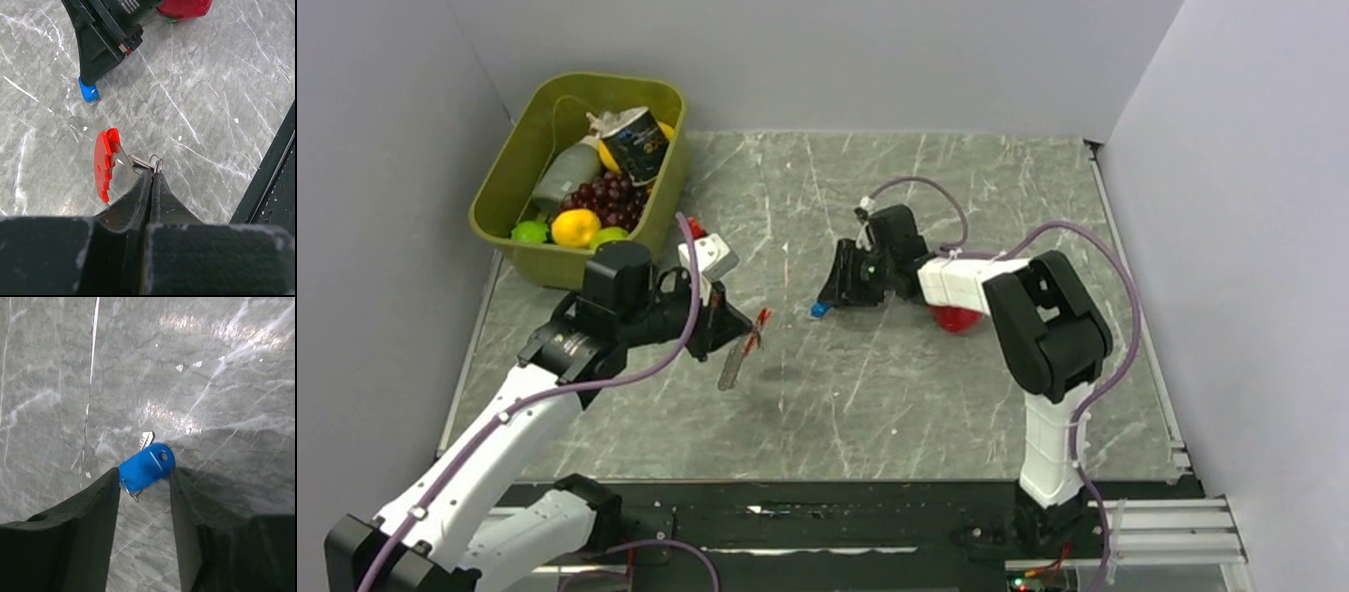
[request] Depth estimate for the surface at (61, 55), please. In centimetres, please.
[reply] 38 cm
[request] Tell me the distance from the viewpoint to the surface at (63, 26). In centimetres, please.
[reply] 40 cm
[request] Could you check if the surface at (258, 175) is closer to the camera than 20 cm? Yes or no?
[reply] no
